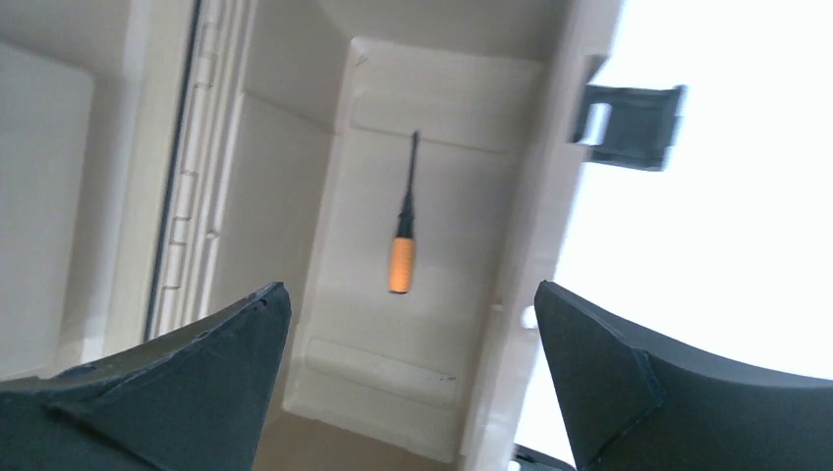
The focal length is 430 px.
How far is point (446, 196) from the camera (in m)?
0.42
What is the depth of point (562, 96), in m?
0.24
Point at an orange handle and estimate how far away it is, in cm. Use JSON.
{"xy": [400, 274], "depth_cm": 41.5}
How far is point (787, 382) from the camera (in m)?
0.06
